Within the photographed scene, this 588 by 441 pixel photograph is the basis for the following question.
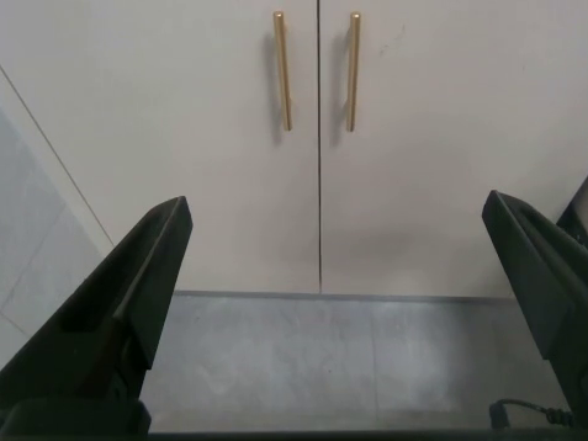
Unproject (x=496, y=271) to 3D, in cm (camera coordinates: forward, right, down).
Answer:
(77.4, 40.0, 10.1)

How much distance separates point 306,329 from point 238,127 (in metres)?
0.523

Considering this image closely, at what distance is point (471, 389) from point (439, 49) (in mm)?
681

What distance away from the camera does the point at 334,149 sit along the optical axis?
1.881 feet

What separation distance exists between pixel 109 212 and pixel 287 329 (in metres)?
0.451

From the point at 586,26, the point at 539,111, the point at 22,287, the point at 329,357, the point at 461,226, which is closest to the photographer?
the point at 586,26

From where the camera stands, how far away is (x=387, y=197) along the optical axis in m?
0.637

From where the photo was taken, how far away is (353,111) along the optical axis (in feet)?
1.621

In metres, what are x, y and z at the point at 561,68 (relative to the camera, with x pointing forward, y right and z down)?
(0.464, 0.320, -0.182)

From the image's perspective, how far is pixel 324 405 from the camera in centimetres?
79.9

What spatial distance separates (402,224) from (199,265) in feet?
1.313

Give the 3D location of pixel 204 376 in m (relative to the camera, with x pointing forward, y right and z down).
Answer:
(0.845, -0.190, 0.328)

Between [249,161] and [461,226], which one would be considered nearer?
[249,161]

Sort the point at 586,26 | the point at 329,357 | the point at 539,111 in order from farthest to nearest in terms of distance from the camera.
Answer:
the point at 329,357, the point at 539,111, the point at 586,26

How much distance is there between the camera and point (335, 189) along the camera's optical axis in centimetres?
62.9

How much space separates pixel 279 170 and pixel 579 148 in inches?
16.98

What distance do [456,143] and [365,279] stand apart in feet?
1.174

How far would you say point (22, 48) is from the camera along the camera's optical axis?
487 millimetres

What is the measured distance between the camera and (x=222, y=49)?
1.553 ft

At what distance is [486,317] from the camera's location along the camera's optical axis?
0.908 metres

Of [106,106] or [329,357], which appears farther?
[329,357]

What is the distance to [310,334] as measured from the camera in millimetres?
898
